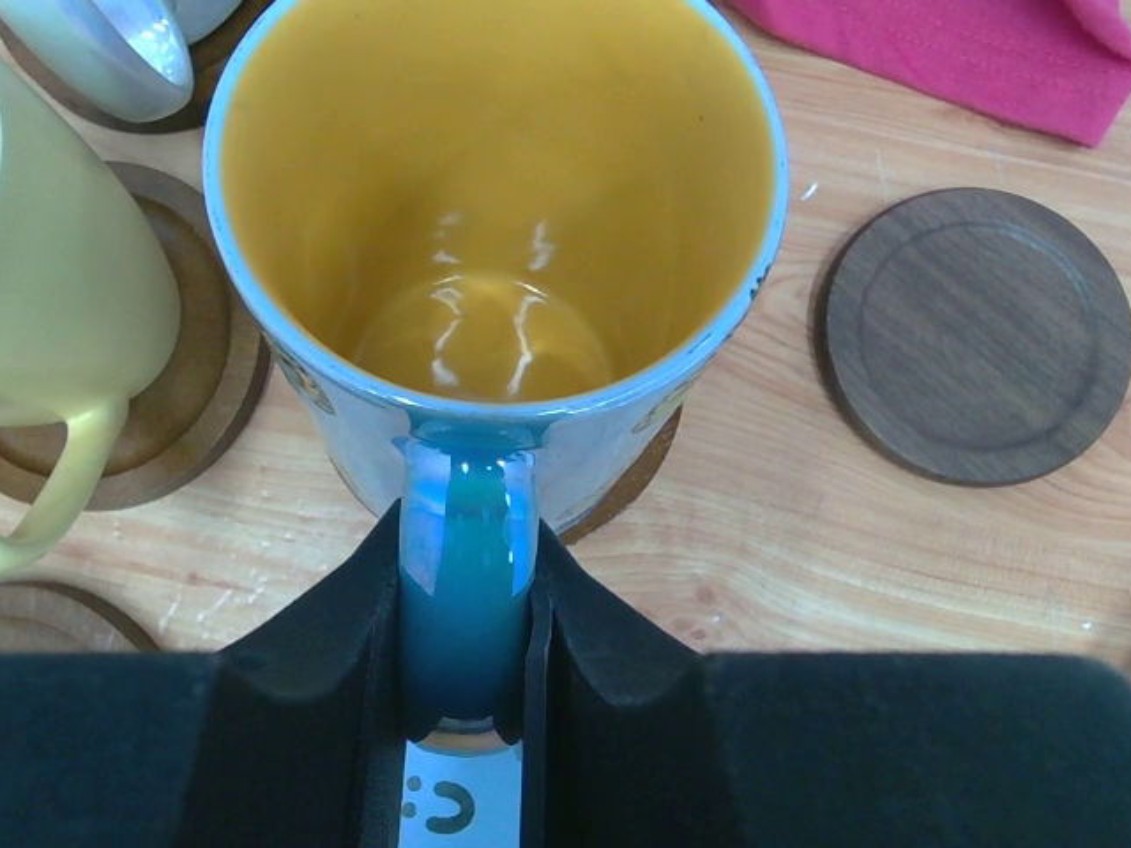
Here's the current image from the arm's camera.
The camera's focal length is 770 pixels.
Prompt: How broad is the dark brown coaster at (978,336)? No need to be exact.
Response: 0.09 m wide.

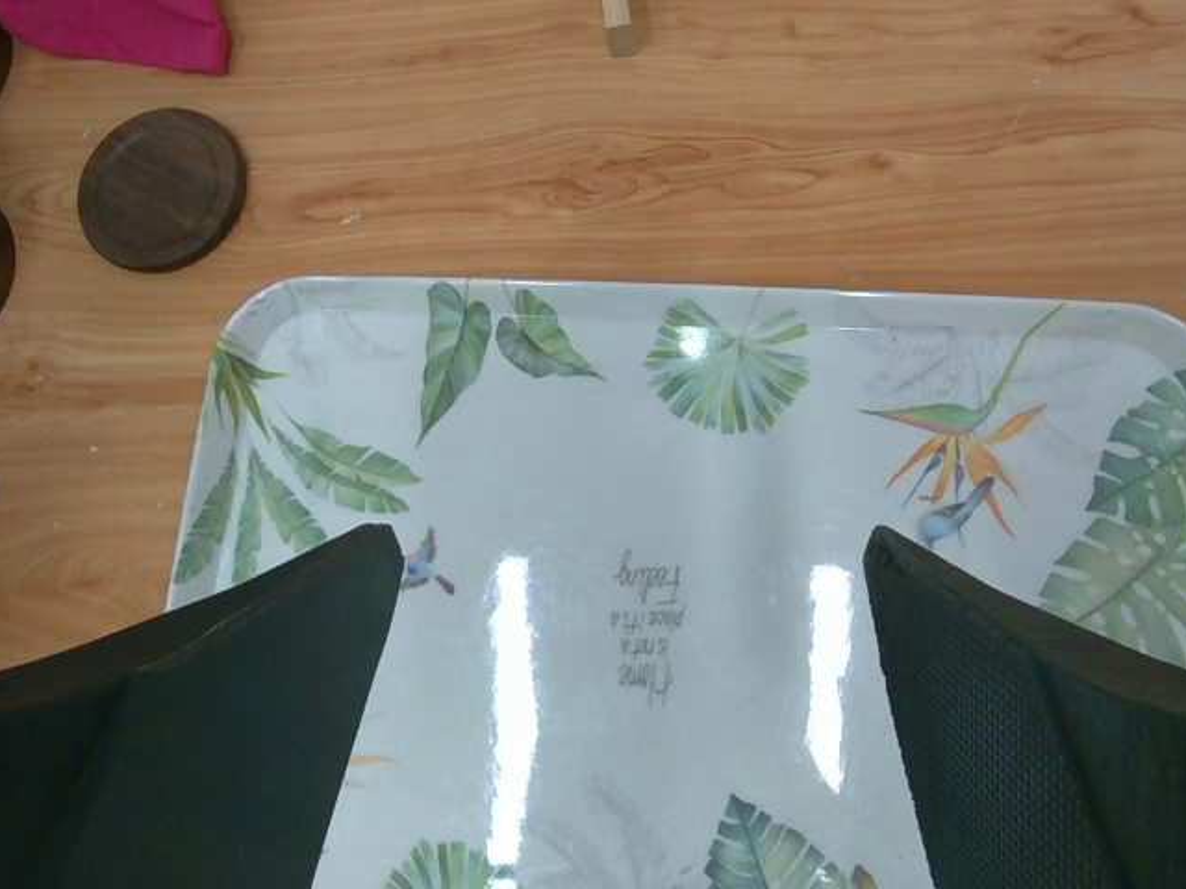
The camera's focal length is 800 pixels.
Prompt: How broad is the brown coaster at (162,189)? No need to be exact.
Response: 0.09 m wide.

